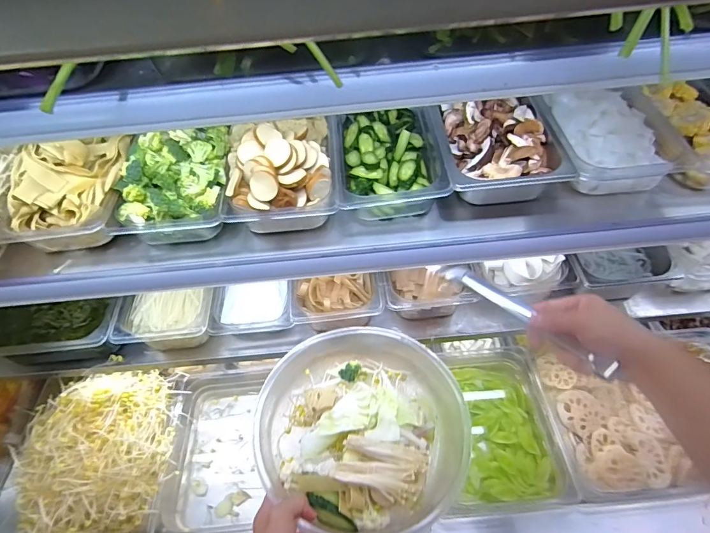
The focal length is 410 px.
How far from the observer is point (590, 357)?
0.459 meters

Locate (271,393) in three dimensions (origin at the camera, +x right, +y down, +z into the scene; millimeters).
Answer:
(-124, 188, 607)

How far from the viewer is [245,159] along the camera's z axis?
22.63 inches

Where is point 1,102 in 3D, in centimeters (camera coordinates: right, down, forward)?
(-36.2, -16.8, 42.0)

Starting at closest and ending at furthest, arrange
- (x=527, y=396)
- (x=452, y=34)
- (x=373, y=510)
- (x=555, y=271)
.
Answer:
1. (x=452, y=34)
2. (x=373, y=510)
3. (x=555, y=271)
4. (x=527, y=396)

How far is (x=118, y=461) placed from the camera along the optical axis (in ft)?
2.521

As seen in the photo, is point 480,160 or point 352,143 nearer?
point 480,160

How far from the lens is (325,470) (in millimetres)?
570

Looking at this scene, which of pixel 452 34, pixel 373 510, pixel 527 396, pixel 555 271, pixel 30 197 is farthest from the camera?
pixel 527 396

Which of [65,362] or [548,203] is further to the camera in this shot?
[65,362]

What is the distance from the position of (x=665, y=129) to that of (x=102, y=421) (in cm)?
113.3

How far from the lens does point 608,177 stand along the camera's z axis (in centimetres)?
60.0

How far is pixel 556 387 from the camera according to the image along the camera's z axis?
2.907ft

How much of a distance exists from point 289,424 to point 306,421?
0.026 metres

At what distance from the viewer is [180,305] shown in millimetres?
781

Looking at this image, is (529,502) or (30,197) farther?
(529,502)

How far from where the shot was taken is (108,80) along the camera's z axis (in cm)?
43.8

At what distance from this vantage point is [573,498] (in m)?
0.750

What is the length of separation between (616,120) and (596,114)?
3.4 cm

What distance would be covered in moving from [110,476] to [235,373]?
300mm

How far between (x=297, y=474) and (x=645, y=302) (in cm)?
77.0

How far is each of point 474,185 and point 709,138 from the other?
1.278ft

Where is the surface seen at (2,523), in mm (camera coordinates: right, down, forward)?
(-692, 505, 805)
